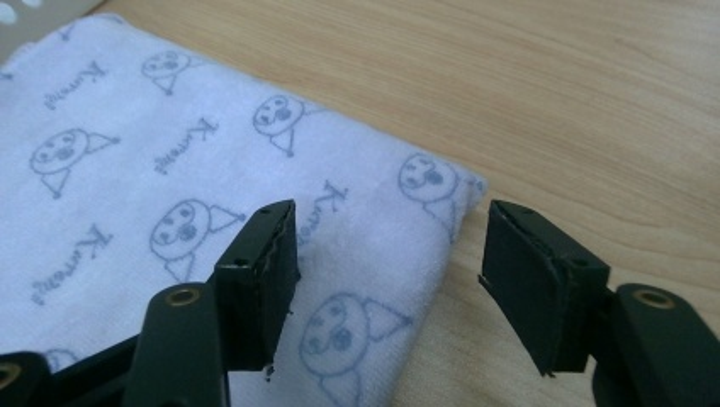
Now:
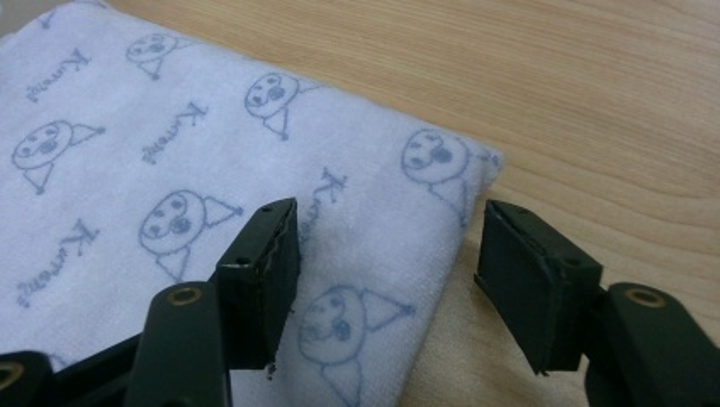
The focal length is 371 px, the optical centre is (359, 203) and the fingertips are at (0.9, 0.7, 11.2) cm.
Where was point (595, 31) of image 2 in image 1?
[573, 70]
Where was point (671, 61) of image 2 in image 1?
[639, 102]
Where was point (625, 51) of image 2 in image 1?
[600, 90]
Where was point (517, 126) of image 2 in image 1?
[500, 154]
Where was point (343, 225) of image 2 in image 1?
[343, 232]
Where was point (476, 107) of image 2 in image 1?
[464, 134]
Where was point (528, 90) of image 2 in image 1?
[512, 121]
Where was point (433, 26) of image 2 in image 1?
[428, 56]
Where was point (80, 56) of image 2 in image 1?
[97, 69]
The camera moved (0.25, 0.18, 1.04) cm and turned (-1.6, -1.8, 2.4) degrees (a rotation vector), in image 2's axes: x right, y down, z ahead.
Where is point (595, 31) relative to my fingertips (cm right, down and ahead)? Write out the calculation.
In image 1: (573, 70)
Lens distortion: small
With the camera's turn undone = (573, 70) rotated by (1.6, 1.8, -2.4) degrees = (585, 46)
Shift in y = 46 - 31 = 15 px
Pixels from centre = 46 - 203 = -157 px
Depth = (focal length * move down - pixels from centre * move ahead) / shift = (371 * 0.18 - (-157) * 1.04) / 15 = (66.78 - (-163.28)) / 15 = 230.06 / 15 = 15.3 cm
Right of the camera ≈ 9.9 cm
Down from the camera ≈ -7.2 cm
From the fingertips = (right, down, depth) - fingertips = (9.9, -7.2, 15.3) - (0.9, 0.7, 11.2) = (9.0, -7.9, 4.1) cm
Between the fingers? no
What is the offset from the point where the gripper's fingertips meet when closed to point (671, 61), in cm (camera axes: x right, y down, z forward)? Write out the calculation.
In image 1: (639, 102)
Lens distortion: small
With the camera's turn undone = (639, 102) rotated by (1.6, 1.8, -2.4) degrees = (655, 76)
Shift in x = 655 - 671 = -16 px
Pixels from centre = 655 - 359 = 296 px
Depth = (focal length * move right - pixels from centre * move ahead) / shift = (371 * 0.25 - 296 * 1.04) / (-16) = (92.75 - 307.84) / (-16) = -215.09 / (-16) = 13.4 cm
Right of the camera = (x - centre x) * depth / focal length = (671 - 359) * 13.4 / 371 = 11.3 cm
Down from the camera = (y - centre y) * depth / focal length = (61 - 203) * 13.4 / 371 = -5.1 cm
From the fingertips = (right, down, depth) - fingertips = (11.3, -5.1, 13.4) - (0.9, 0.7, 11.2) = (10.4, -5.8, 2.2) cm
Between the fingers? no
